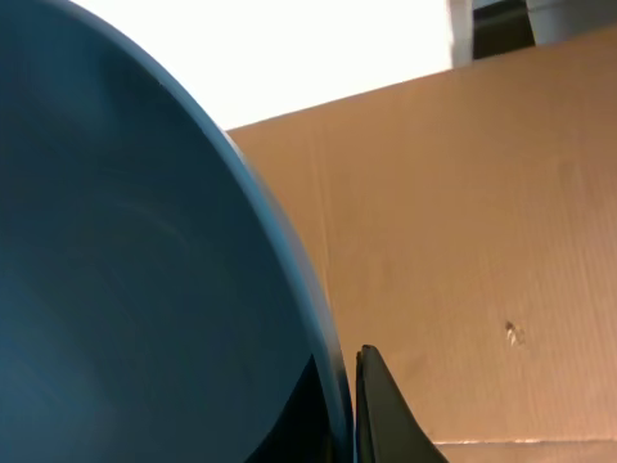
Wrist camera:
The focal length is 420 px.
Operator: Guess how far the cardboard at pixel [546, 232] is from the lens. (Unit: mm) Number only.
Robot: 403
Operator: What's the depth of the dark-blue plate at pixel [84, 283] in this frame in mm? Number only.
Robot: 130
Operator: In this picture, how far from the camera is the surface at [426, 21] in mm? Number only.
Robot: 397
Operator: Looking at this photo, what's the depth of the surface at [62, 97] in mm? Number only.
Robot: 118
Operator: Distance between the cardboard at pixel [546, 232] and the dark-blue plate at pixel [84, 283] please
(Unit: mm) Number only.
Robot: 411
Operator: How far from the camera would you say the surface at [507, 308] is in mm? Number only.
Robot: 413
Operator: Tell me if the surface at [91, 308] is beyond 260mm from the camera. (Y/N)
Robot: N
